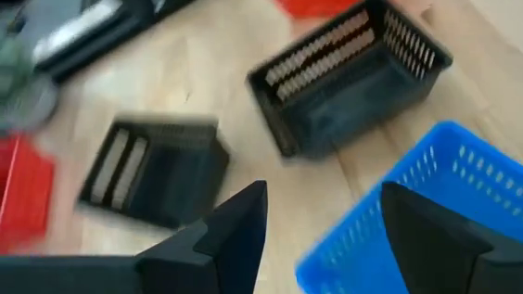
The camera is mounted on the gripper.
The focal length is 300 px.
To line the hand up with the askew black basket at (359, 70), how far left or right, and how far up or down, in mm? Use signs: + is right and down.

(52, -22)

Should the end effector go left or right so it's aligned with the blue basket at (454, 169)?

right

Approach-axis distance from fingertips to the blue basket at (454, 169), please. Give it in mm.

117

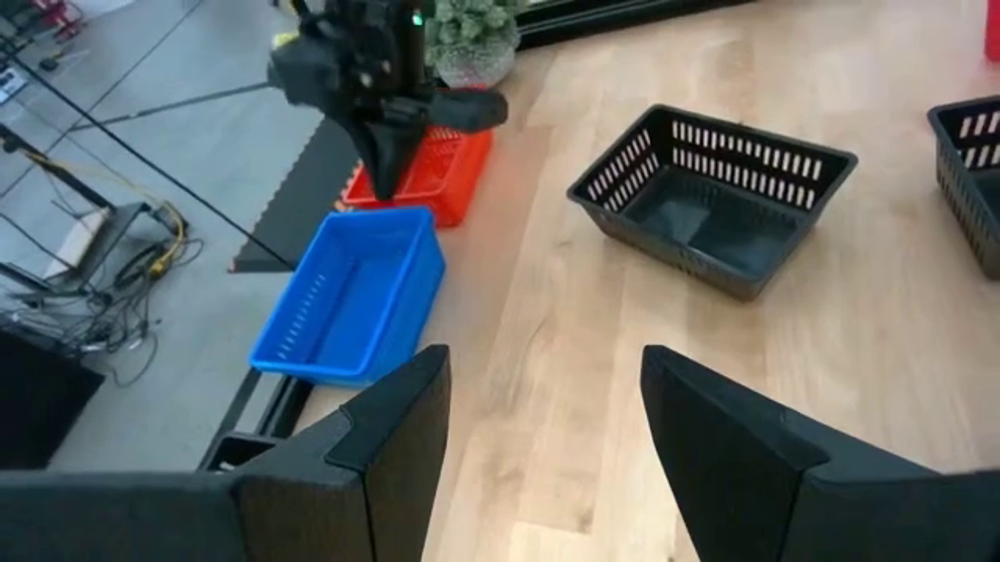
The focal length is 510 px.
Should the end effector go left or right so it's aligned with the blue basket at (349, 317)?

left

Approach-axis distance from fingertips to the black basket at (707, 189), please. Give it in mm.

311

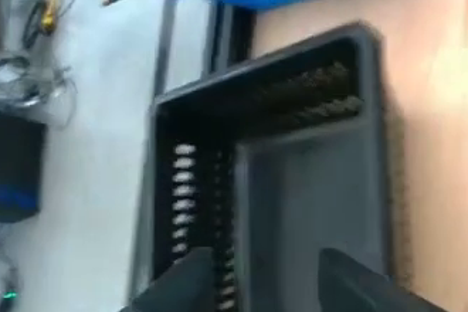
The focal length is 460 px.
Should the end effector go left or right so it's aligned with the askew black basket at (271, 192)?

right

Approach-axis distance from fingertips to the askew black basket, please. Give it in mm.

124

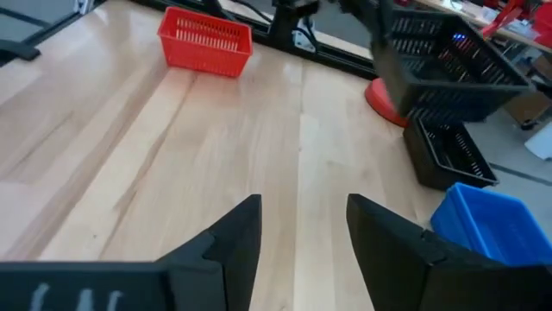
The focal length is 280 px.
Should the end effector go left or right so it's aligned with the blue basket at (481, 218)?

right

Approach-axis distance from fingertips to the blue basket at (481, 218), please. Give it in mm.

254

